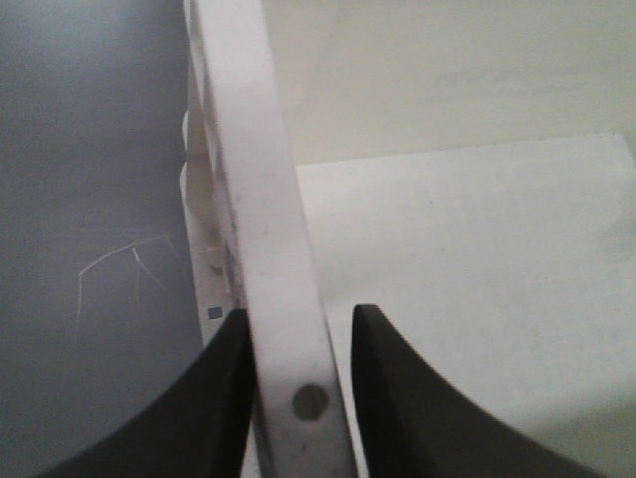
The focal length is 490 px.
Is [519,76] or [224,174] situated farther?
[519,76]

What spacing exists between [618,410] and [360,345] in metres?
0.333

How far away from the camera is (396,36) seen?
0.216 metres

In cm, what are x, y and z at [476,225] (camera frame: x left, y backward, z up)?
(-11.7, -36.8, 1.0)

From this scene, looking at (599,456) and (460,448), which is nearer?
(460,448)

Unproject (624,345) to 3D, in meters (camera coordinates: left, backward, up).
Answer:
(-0.221, -0.368, -0.077)

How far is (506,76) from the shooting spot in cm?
29.0

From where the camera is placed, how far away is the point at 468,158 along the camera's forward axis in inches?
14.85

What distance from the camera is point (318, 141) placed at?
0.986 feet

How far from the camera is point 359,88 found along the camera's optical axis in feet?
0.837

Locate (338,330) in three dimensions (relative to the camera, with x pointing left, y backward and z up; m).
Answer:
(-0.013, -0.312, -0.057)

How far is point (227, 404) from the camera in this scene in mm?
79

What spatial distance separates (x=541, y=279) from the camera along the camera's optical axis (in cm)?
36.9

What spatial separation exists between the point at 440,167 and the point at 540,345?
0.143 m

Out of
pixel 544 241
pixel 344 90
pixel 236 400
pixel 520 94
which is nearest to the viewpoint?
pixel 236 400

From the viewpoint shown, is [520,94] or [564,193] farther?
[564,193]

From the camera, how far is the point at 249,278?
91 millimetres

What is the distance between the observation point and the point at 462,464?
0.204 feet

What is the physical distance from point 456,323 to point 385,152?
127 mm

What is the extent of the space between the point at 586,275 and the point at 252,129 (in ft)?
1.182

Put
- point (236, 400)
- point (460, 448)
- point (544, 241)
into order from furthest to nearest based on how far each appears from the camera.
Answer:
point (544, 241) → point (236, 400) → point (460, 448)

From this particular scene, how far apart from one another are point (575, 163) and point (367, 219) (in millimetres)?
191

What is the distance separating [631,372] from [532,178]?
0.155m
